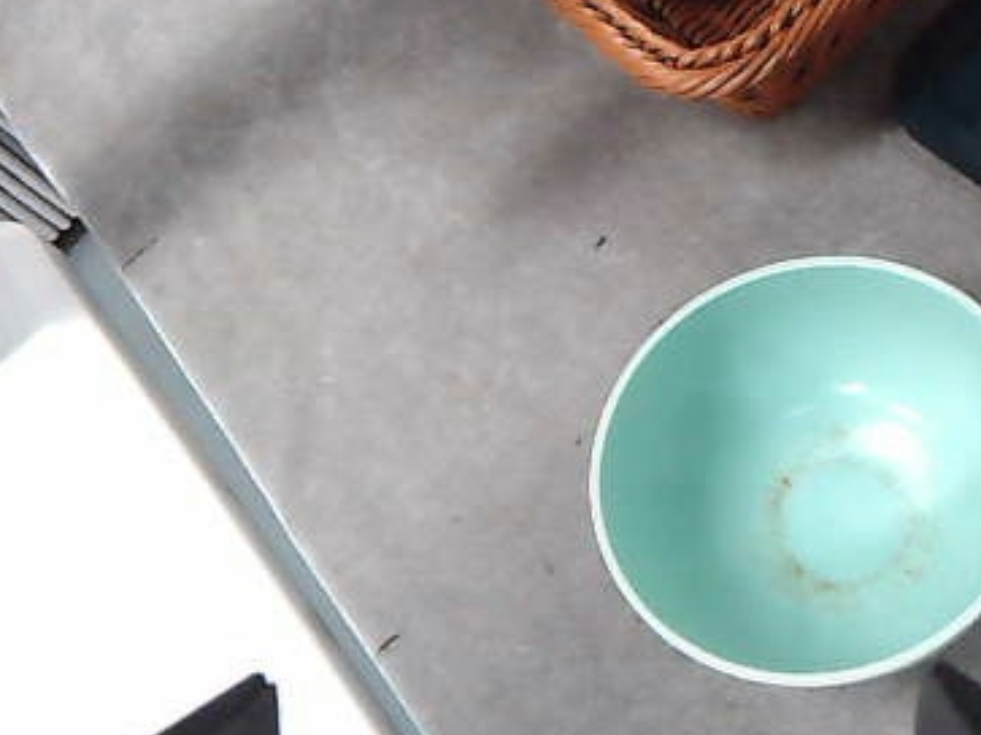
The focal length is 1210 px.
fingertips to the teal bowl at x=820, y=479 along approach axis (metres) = 0.237
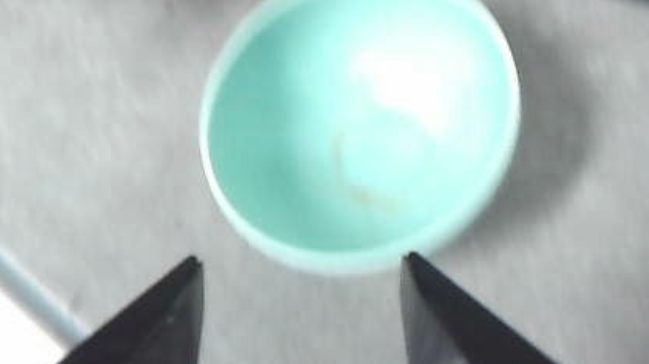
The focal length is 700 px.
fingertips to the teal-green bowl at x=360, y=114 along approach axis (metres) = 0.189
